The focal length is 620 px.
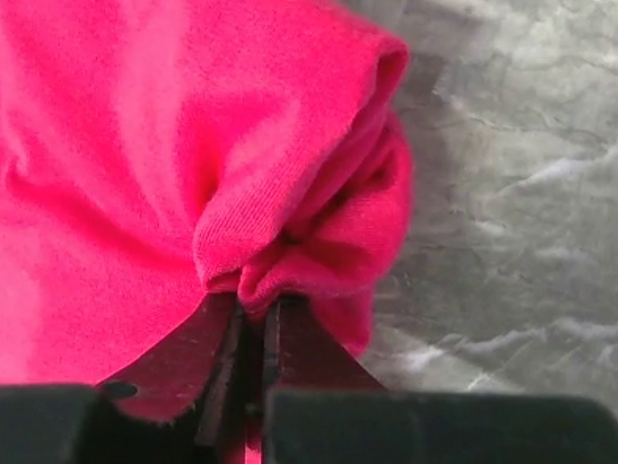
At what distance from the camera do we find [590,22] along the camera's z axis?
9.9 cm

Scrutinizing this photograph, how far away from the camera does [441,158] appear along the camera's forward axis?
0.399ft

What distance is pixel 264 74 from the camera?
0.363 feet

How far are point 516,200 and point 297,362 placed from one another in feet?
0.188

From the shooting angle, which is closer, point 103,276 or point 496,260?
point 496,260

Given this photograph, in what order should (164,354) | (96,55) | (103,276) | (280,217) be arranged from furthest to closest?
(103,276) → (96,55) → (280,217) → (164,354)

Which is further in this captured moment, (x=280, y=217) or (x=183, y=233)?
(x=183, y=233)

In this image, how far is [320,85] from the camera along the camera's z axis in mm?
106

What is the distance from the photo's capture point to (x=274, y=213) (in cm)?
11.3

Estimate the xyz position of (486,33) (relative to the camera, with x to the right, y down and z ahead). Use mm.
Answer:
(31, -34, 107)

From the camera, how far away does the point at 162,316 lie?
0.159 meters

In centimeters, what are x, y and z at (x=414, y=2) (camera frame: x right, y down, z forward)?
(1.9, -4.1, 11.0)

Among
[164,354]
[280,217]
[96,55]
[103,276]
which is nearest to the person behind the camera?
[164,354]

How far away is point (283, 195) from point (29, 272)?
0.100m

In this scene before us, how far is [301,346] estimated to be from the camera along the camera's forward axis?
9.2 centimetres

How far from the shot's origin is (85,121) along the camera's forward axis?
0.144 metres

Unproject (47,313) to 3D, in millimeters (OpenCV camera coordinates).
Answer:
(-75, 24, 177)

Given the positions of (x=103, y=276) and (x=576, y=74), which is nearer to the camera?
(x=576, y=74)

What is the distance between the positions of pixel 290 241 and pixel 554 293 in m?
0.053

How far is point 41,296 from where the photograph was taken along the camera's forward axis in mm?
175

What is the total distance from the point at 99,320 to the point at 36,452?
0.144m

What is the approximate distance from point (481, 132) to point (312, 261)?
0.040m

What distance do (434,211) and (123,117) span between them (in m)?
0.072
